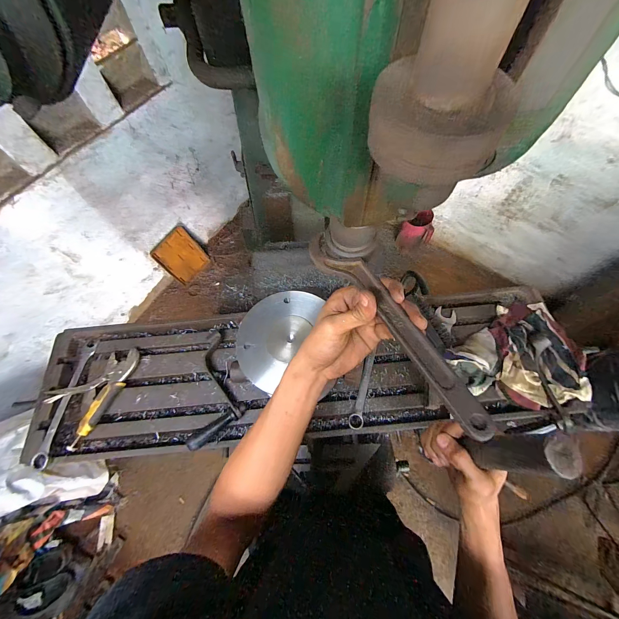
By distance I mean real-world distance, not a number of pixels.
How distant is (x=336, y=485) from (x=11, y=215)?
1335 millimetres

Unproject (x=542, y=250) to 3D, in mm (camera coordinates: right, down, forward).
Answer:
(1187, -302, 1421)

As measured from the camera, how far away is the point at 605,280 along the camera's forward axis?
4.119ft

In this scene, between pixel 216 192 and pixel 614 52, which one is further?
pixel 216 192

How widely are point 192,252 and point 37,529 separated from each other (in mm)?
1386

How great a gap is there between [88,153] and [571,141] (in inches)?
71.55

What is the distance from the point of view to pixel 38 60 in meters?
0.125

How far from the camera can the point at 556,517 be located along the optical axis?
4.244ft

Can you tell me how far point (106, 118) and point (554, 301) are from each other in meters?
2.267

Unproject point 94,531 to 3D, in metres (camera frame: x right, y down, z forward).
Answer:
(-0.909, 0.940, 1.180)

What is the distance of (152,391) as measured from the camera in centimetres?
55.6

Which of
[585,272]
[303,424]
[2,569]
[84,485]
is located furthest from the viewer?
[585,272]

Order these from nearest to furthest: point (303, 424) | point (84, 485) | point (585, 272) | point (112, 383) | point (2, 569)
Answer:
point (303, 424), point (112, 383), point (2, 569), point (84, 485), point (585, 272)

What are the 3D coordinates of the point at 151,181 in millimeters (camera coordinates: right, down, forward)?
(-749, -603, 1318)

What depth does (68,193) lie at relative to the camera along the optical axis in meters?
1.076

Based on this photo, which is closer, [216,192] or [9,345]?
[9,345]

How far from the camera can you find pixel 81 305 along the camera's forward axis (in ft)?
4.275

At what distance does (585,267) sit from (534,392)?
4.142ft

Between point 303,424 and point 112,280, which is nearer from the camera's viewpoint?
point 303,424

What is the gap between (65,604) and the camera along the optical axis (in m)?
1.061

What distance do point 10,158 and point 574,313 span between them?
2.415m

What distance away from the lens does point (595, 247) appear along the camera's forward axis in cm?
124.9

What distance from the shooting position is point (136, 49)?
1.045m
